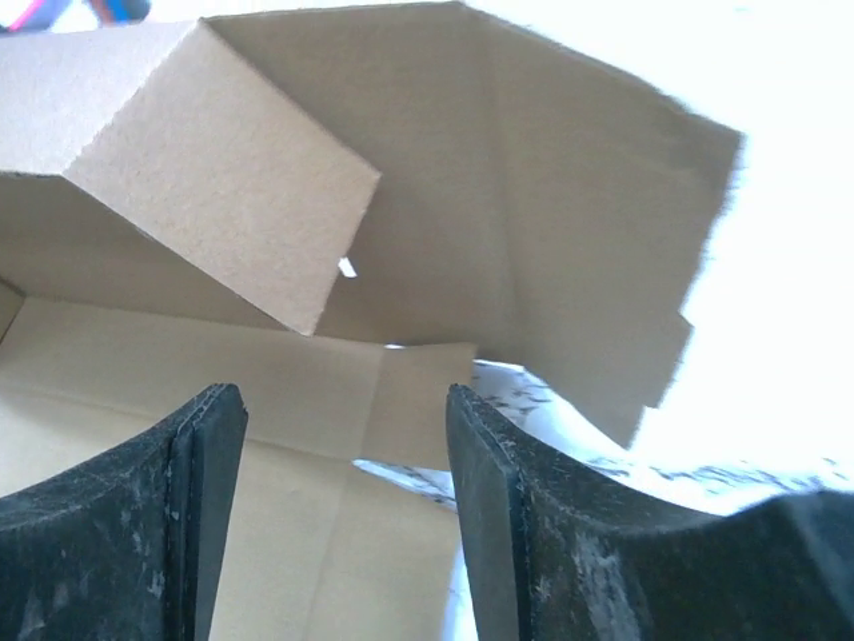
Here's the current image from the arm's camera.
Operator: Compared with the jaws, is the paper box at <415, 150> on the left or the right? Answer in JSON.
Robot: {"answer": "right"}
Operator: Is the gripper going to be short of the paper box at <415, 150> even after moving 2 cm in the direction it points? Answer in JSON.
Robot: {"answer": true}
